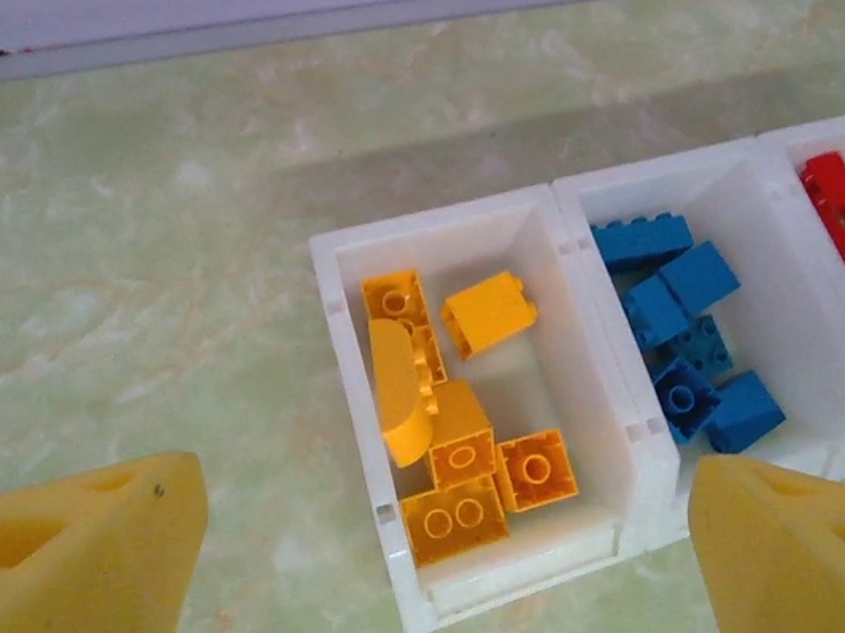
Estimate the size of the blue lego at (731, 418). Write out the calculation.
Actual span ≈ 4.2 cm
Opposite edges: (708, 435), (768, 393)
Span in the image = √((768 − 708)² + (435 − 393)²) = 73 px
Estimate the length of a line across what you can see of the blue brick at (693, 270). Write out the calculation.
Actual span ≈ 3.1 cm
Opposite edges: (683, 254), (714, 302)
Span in the image = √((714 − 683)² + (302 − 254)²) = 57 px
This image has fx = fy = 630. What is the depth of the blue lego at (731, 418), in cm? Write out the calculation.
Distance from the camera = focal length × actual span ÷ span in the image = 630 × 4.2 ÷ 73 = 36.2 cm
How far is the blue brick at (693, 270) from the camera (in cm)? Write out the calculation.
Distance from the camera = focal length × actual span ÷ span in the image = 630 × 3.1 ÷ 57 = 34.3 cm
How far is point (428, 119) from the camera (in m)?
0.405
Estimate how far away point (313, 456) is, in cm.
32.7
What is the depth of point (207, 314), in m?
0.346
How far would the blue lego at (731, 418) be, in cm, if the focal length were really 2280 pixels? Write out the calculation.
Distance from the camera = focal length × actual span ÷ span in the image = 2280 × 4.2 ÷ 73 = 131.2 cm
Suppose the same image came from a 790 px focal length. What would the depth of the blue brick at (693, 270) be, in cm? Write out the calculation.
Distance from the camera = focal length × actual span ÷ span in the image = 790 × 3.1 ÷ 57 = 43.0 cm
